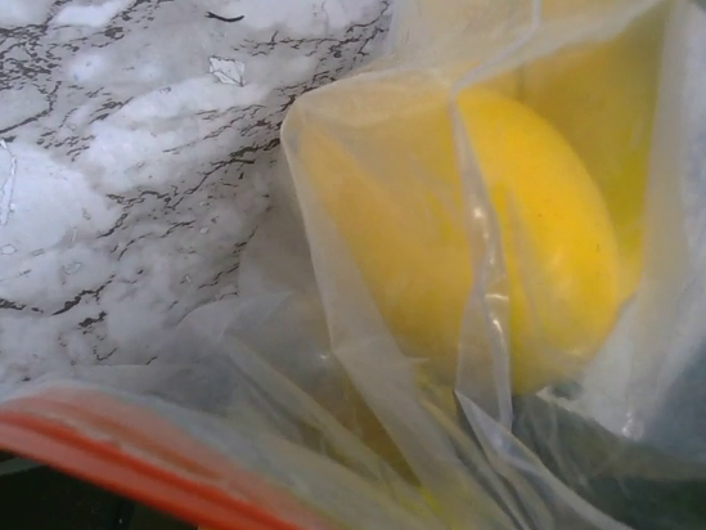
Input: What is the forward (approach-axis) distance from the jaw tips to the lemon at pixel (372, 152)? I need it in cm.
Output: 6.1 cm.
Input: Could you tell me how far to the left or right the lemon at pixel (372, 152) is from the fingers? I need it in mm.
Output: 11 mm to the right.
